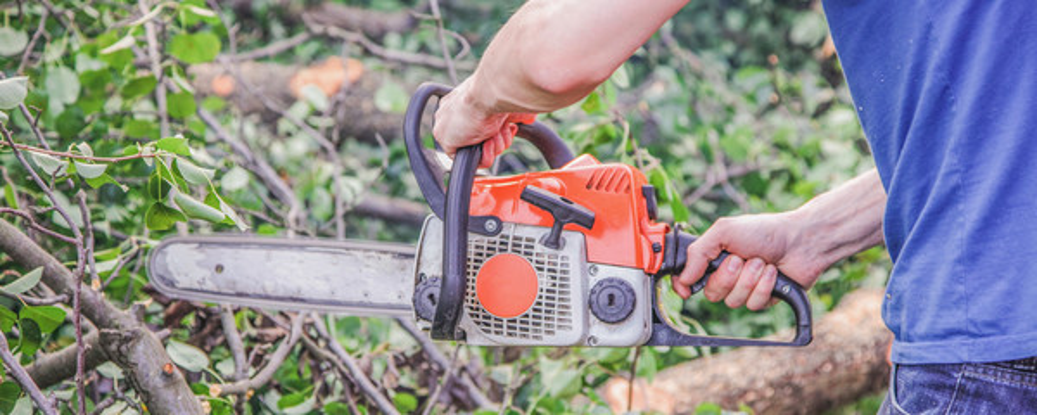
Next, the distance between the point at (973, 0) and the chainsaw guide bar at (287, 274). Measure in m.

~0.87 meters

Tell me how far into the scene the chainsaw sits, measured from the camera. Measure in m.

~1.57 meters

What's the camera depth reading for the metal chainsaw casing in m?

~1.56 meters

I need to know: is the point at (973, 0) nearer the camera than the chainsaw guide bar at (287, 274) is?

yes

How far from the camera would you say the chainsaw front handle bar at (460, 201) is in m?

~1.50 meters

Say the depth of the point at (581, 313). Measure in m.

~1.55 meters

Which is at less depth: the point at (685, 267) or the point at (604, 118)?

the point at (685, 267)

